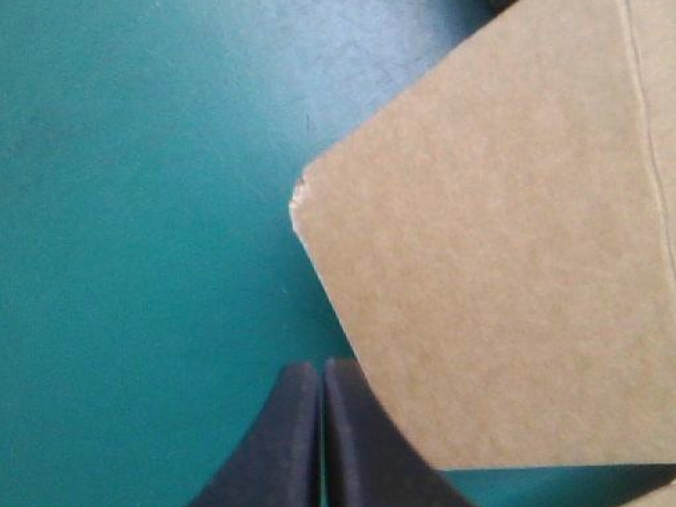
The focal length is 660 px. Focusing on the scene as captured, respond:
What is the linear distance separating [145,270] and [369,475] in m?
0.202

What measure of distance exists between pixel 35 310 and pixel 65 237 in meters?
0.033

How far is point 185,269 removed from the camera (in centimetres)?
26.3

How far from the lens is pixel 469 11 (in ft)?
0.819

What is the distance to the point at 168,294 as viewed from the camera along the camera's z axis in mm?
264

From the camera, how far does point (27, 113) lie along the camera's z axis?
26.1 cm

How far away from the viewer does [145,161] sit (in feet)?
0.855

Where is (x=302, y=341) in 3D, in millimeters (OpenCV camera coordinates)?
(-14, 35, 263)

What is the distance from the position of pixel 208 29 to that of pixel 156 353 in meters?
0.131

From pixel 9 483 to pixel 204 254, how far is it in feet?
0.417

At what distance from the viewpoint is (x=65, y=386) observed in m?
0.270

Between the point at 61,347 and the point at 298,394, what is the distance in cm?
19.9

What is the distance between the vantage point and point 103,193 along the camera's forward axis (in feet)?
0.861

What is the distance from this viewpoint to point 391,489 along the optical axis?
0.077 metres

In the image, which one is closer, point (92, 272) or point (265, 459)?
point (265, 459)

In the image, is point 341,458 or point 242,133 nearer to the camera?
point 341,458

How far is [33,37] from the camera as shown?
0.258 meters

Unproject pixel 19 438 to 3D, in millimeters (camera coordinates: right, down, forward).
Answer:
(-132, 77, 273)

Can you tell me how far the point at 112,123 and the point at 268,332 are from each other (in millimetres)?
104

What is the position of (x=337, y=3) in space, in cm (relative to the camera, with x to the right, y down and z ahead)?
(0.0, -9.6, 25.1)

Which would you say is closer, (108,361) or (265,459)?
(265,459)
